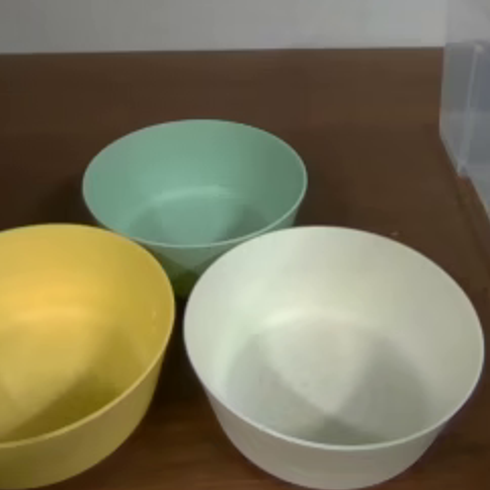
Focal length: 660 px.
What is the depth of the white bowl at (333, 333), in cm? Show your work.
Actual size ≈ 11.5 cm
Opposite edges: (241, 450), (408, 249)
Size in the image = √((408 − 241)² + (450 − 249)²) = 261 px
Distance from the camera = focal length × actual size / size in the image = 660 × 11.5 / 261 = 29.1 cm
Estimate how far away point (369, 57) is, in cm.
61.5
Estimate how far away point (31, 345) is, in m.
0.311
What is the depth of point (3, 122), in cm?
50.3
